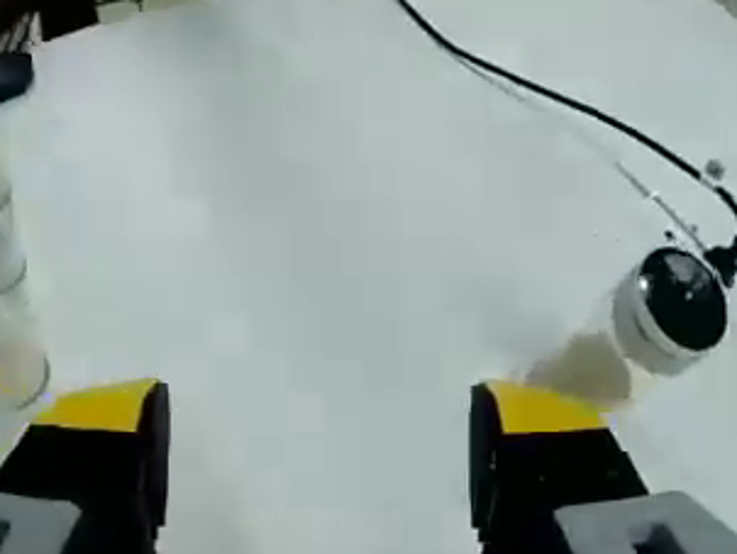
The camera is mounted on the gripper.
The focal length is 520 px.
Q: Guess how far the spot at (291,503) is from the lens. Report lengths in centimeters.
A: 25.1 centimeters or so.
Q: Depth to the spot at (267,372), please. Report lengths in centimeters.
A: 28.6 centimeters, roughly.
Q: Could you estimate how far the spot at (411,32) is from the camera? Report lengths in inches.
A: 18.6 inches from the camera.
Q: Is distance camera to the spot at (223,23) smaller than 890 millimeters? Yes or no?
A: Yes
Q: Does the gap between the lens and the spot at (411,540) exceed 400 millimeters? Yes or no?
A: No
